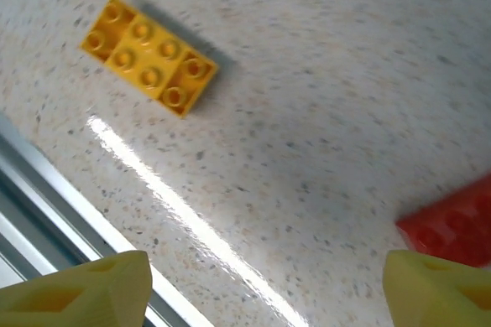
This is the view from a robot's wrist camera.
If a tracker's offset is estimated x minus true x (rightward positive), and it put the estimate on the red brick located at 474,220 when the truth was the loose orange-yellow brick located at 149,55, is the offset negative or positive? positive
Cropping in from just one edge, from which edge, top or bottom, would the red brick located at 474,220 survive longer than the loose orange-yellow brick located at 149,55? top
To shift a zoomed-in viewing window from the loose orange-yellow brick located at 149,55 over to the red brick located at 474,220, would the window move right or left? right
